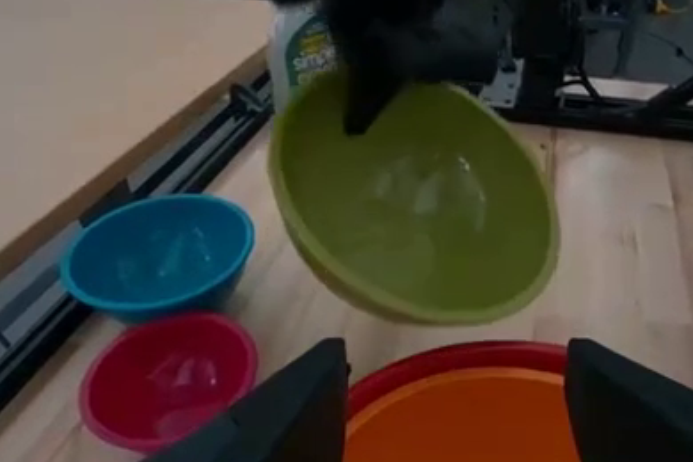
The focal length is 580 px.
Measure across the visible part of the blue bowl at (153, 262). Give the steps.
True size ≈ 14.9 cm
Edge pixels: (61, 277), (253, 240)
Size in pixels = sqrt((253 - 61)^2 + (277 - 240)^2) = 196 px
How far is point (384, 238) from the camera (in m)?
0.367
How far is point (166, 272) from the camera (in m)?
0.515
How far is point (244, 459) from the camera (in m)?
0.061
